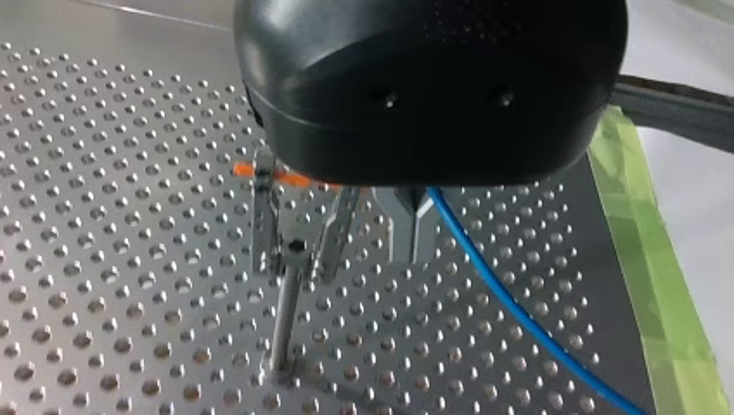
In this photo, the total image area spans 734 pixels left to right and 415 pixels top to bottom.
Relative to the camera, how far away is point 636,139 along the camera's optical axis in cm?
45.1

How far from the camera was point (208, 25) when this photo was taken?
1.431 ft

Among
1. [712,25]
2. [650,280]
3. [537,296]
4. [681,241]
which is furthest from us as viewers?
[712,25]

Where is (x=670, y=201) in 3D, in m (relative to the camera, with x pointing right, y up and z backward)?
(0.239, 0.018, -0.424)

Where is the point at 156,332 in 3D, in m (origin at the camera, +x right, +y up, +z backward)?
(-0.115, -0.058, -0.282)

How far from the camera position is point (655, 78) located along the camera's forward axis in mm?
526

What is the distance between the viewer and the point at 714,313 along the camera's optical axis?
36.8 cm

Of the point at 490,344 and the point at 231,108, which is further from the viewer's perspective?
the point at 231,108

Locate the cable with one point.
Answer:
(511, 303)

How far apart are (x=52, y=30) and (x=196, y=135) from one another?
147 mm

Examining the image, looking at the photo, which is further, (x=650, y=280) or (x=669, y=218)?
(x=669, y=218)

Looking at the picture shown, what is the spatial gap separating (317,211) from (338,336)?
0.091m

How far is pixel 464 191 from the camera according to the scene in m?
0.386

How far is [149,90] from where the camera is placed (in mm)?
381

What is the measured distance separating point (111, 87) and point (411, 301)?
0.863 feet

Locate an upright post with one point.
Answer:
[283,332]

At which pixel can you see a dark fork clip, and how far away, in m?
(296, 246), 0.190 m

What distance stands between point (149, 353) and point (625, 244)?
0.326 metres

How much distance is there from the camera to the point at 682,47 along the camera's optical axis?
57.3cm

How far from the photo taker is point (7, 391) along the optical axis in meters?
0.251
